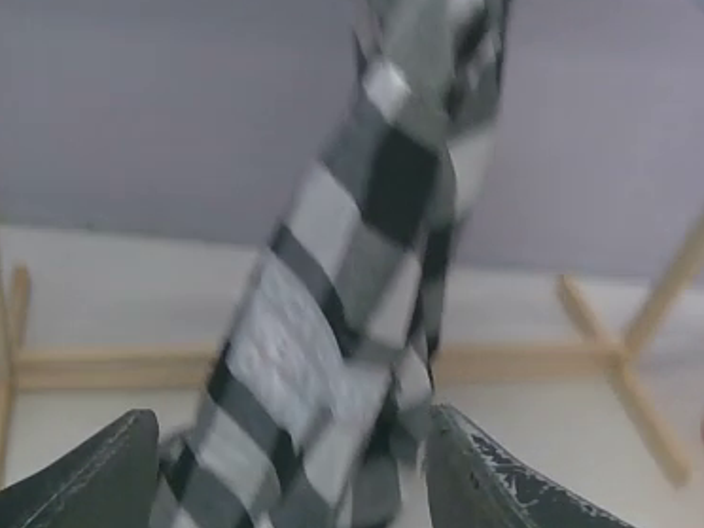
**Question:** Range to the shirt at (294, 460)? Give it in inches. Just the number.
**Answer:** 12.5

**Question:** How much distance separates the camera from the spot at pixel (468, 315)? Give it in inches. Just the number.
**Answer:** 31.9

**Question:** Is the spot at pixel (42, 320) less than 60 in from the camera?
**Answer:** Yep

